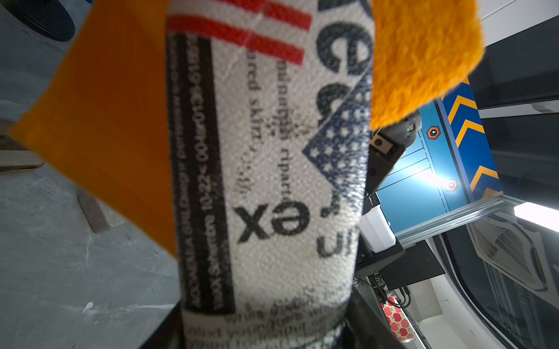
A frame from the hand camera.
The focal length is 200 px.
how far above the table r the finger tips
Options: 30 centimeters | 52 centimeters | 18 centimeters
30 centimeters
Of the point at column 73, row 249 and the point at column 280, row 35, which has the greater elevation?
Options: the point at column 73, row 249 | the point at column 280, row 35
the point at column 280, row 35
